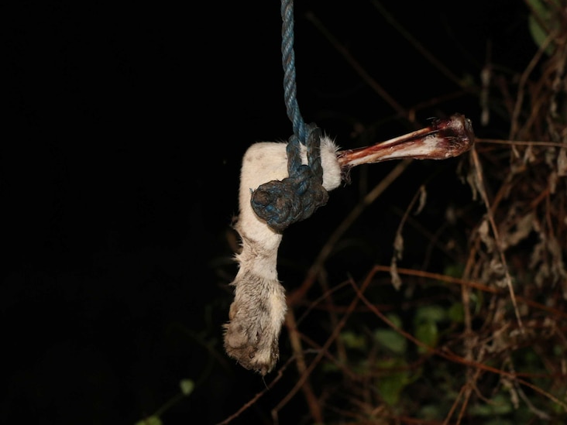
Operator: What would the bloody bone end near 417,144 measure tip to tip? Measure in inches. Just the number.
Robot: 5
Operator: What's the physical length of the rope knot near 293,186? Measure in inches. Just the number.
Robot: 4
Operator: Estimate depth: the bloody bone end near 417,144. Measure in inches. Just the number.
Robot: 42
